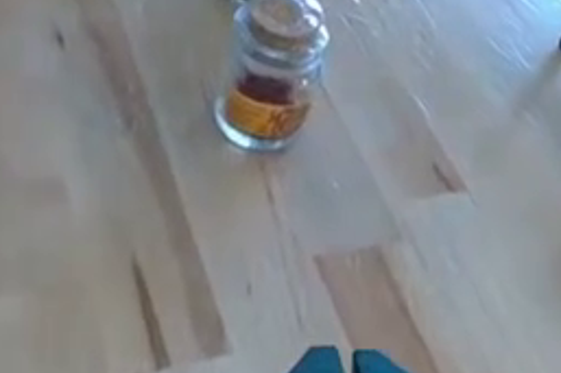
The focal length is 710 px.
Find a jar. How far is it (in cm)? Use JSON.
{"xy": [280, 20], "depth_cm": 27.6}
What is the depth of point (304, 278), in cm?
28.0
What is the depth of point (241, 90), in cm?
29.4
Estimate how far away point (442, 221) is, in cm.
31.2
